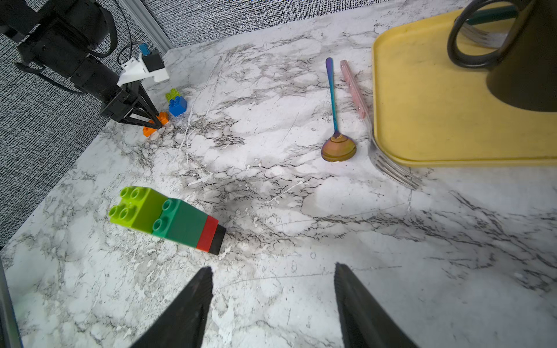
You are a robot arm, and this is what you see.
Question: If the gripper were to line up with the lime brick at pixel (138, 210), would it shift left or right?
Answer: Left!

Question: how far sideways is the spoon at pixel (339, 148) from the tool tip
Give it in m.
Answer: Looks like 0.077 metres right.

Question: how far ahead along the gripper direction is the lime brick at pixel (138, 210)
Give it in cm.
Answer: Approx. 6.2 centimetres.

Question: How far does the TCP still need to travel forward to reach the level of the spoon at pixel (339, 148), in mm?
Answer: Approximately 151 millimetres.

